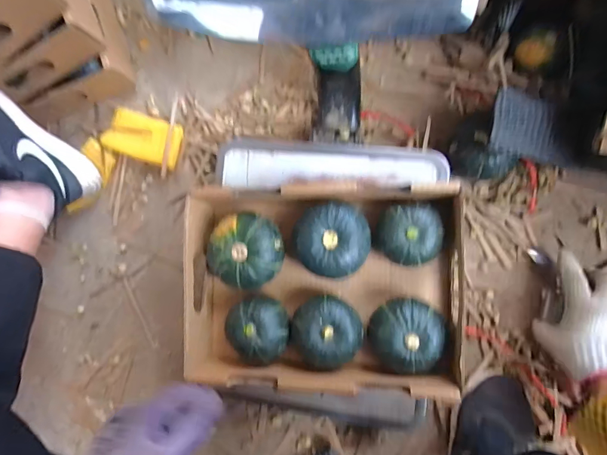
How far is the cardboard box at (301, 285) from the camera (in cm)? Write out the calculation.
Edges: (183, 292), (465, 292)
Physical span: about 32.8 cm
Span in the image = 465 - 183 = 282 px
Focal length: about 390 px
Distance = focal length * physical span / span in the image = 390 * 32.8 / 282 = 45.4 cm
